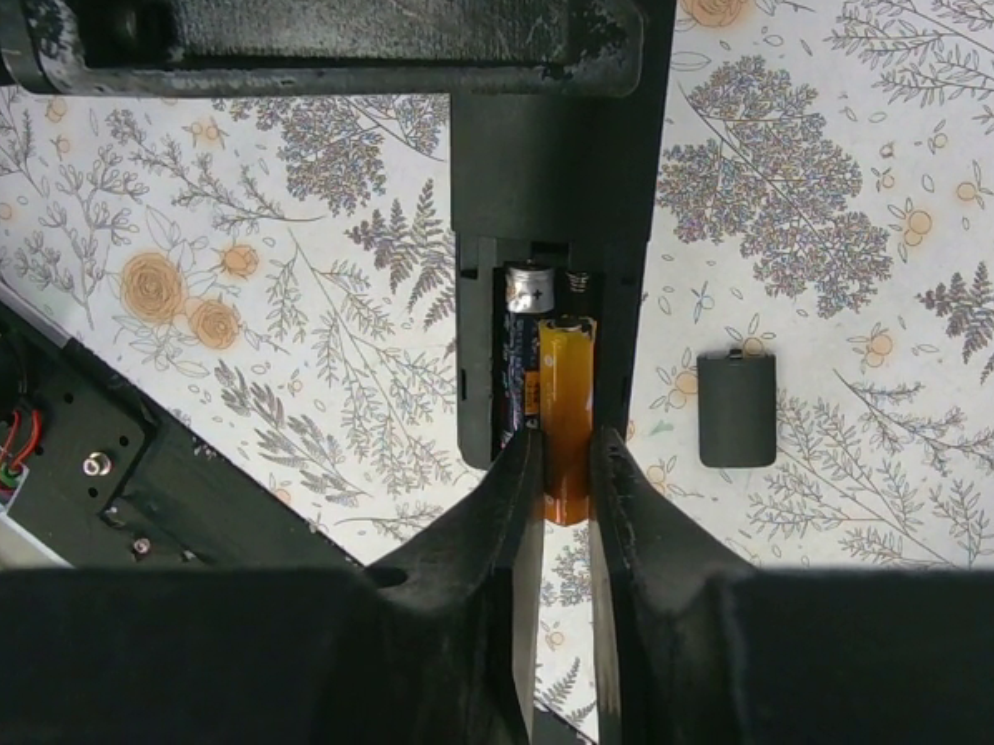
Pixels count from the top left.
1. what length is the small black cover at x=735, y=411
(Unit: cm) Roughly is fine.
6 cm
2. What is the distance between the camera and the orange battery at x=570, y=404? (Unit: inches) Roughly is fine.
5 in
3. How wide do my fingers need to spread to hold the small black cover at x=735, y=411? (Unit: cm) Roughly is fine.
4 cm
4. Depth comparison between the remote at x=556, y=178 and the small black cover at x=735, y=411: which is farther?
The small black cover
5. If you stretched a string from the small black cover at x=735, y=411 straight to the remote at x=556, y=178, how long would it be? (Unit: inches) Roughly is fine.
10 in
